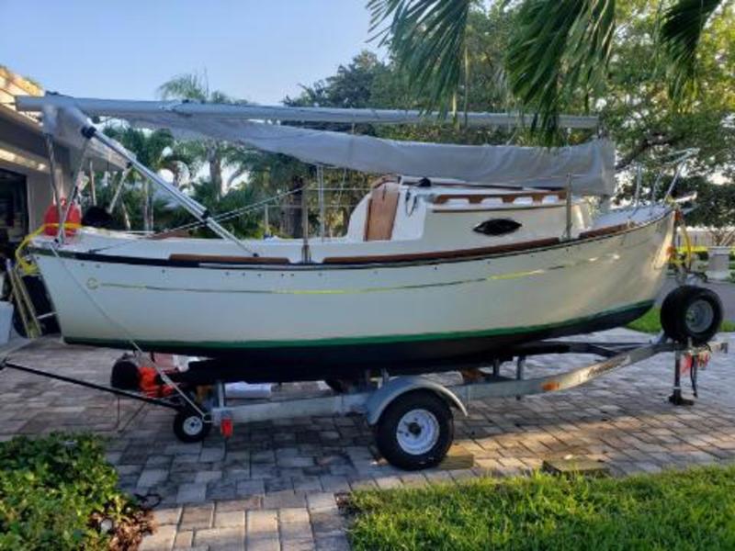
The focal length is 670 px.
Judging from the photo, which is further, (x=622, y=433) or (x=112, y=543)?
(x=622, y=433)

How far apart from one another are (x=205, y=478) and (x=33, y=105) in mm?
3041

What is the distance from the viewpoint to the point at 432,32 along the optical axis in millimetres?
4723

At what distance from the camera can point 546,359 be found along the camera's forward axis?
9516mm

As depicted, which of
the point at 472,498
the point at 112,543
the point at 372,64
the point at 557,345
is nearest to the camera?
the point at 112,543

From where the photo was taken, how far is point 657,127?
63.5 ft

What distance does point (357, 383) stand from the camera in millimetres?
5715

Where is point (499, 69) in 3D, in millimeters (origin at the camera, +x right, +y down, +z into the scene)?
(1235, -1932, 6258)

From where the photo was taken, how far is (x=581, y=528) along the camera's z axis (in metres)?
3.78

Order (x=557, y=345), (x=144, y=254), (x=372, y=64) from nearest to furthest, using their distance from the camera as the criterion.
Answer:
(x=144, y=254) → (x=557, y=345) → (x=372, y=64)

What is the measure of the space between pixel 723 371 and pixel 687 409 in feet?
7.66

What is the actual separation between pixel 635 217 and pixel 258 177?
18.7 m

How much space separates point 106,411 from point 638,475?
493 centimetres

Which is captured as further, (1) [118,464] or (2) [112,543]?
(1) [118,464]

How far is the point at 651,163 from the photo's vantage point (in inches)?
645

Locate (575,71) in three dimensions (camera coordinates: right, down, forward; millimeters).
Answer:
(1401, -1376, 4496)

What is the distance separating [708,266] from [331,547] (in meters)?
5.15

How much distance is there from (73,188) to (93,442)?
202 cm

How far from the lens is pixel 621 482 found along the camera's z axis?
4566 mm

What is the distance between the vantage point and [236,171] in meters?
22.3

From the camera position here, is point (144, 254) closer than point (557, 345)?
Yes

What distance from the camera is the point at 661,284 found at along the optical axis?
260 inches

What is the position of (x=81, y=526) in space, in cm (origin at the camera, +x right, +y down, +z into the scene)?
(-144, 126, 335)
